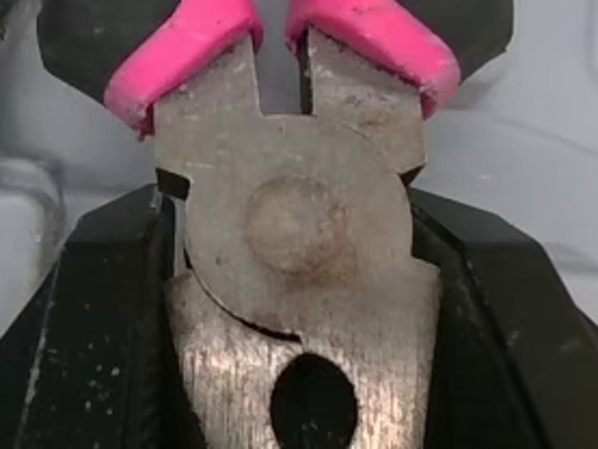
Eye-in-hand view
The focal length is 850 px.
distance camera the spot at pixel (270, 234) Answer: About 0.074 m.
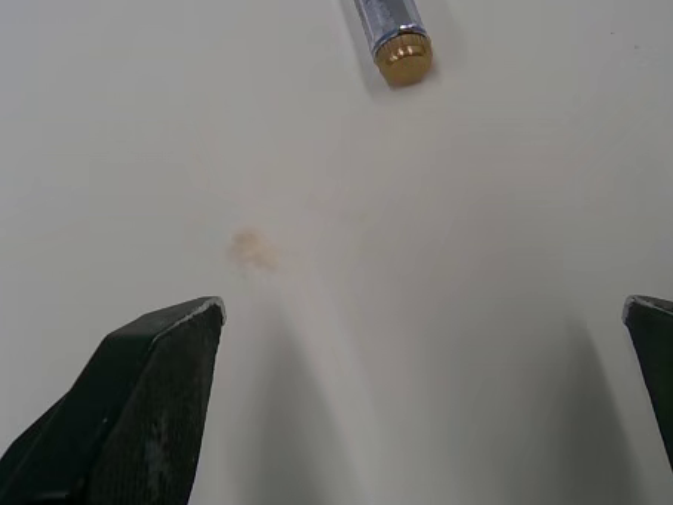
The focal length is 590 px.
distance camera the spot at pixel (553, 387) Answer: About 0.114 m.
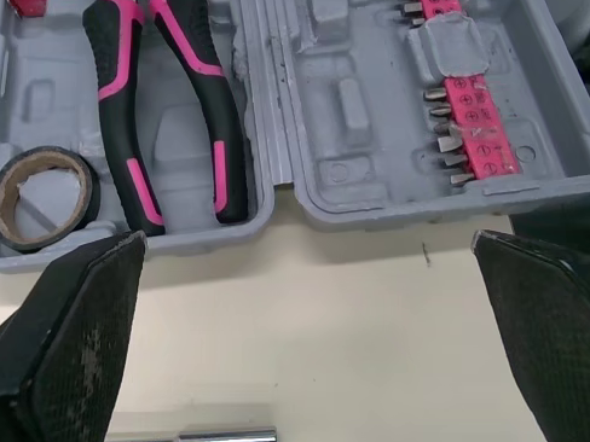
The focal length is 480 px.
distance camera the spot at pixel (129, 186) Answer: About 0.173 m.
